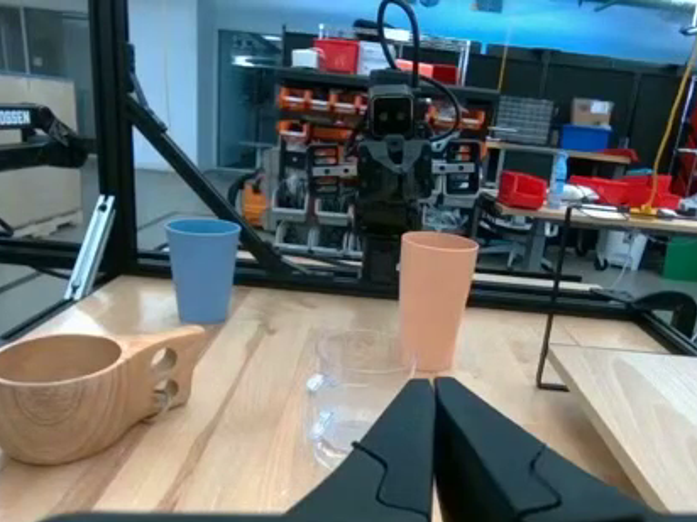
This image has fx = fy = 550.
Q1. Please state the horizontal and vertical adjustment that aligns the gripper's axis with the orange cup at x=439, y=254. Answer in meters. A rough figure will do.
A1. right 0.05 metres, down 0.08 metres

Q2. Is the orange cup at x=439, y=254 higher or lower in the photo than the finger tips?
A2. higher

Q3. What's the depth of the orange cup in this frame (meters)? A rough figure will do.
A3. 0.50 metres

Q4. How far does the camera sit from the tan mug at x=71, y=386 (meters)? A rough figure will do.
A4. 0.34 metres

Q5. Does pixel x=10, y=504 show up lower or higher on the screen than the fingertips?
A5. lower

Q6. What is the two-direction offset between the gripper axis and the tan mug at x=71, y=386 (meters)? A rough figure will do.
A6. left 0.20 metres, down 0.11 metres

